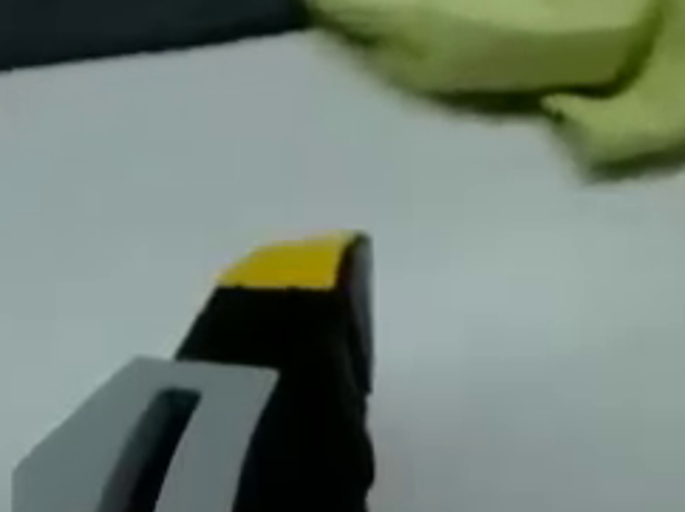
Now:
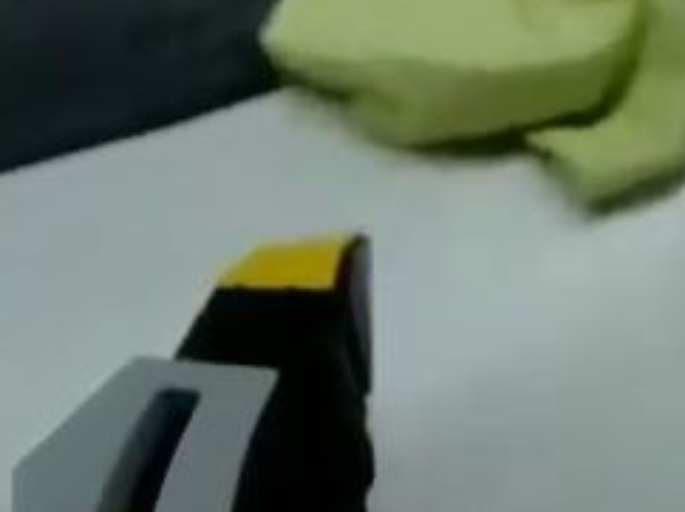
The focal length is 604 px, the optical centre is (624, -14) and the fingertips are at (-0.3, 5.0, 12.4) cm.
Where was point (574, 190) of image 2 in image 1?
[583, 152]
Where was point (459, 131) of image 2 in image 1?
[477, 86]
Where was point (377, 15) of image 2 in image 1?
out of view
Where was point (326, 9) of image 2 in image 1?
out of view
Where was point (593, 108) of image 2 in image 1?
[607, 83]
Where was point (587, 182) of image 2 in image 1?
[596, 145]
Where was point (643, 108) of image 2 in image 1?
[656, 88]
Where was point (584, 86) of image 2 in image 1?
[601, 61]
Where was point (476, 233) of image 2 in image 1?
[485, 181]
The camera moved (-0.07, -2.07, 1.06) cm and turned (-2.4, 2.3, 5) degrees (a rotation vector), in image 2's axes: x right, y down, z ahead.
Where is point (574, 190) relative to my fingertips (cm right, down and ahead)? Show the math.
In image 1: (583, 152)
Lens distortion: small
With the camera's turn undone = (583, 152) rotated by (2.4, -2.3, -5) degrees = (573, 130)
Shift in y = 130 - 190 = -60 px
Pixels from centre = 130 - (-14) = 144 px
Depth = (focal length * move down - pixels from centre * move ahead) / shift = (604 * (-2.07) - 144 * 1.06) / (-60) = (-1250.28 - 152.64) / (-60) = -1402.92 / (-60) = 23.4 cm
Right of the camera ~ -2.0 cm
Down from the camera ~ 8.2 cm
From the fingertips = (right, down, depth) - fingertips = (-2.0, 8.2, 23.4) - (-0.3, 5.0, 12.4) = (-1.7, 3.2, 11.0) cm
Would the fingertips close on that exact spot? no
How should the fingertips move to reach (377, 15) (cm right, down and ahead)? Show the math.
In image 1: out of view, so can't triangulate
Depth by eye ~ 27.7 cm
Right of the camera ~ -12.0 cm
Down from the camera ~ 1.4 cm
From the fingertips = (right, down, depth) - fingertips = (-12.0, 1.4, 27.7) - (-0.3, 5.0, 12.4) = (-11.7, -3.6, 15.3) cm
Would the fingertips close on that exact spot? no
